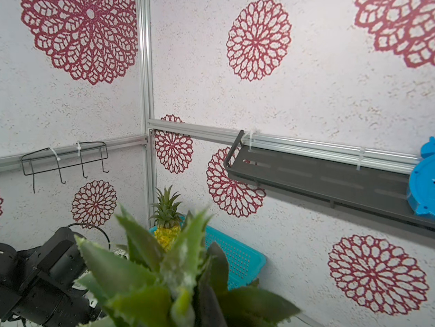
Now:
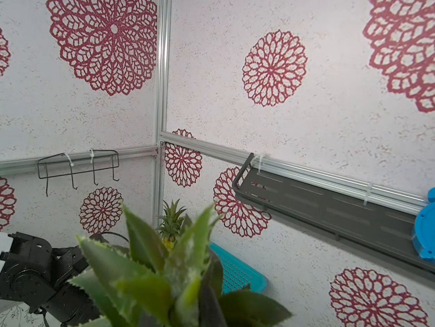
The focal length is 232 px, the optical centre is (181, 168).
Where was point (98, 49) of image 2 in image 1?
[75, 36]
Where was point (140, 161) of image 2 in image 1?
[130, 152]
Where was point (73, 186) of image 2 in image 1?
[61, 181]
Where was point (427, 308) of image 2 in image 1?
[425, 266]
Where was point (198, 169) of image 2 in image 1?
[190, 154]
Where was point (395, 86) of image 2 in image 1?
[382, 44]
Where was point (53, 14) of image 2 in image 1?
[23, 1]
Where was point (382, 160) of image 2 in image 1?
[373, 122]
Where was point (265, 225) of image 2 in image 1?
[260, 203]
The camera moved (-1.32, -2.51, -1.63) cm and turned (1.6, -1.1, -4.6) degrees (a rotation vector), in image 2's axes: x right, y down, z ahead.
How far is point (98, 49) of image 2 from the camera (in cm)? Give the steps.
In image 1: (75, 36)
Lens distortion: small, but non-square pixels can throw off triangulation
Depth by eye ≈ 72.2 cm
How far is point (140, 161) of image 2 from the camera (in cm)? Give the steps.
In image 1: (130, 152)
Lens distortion: small
Without the rotation = (130, 152) rotated by (-1.6, 1.1, 4.6) degrees = (136, 155)
Parallax in y = 155 - 161 = -6 px, too small to triangulate
Depth by eye ≈ 92.7 cm
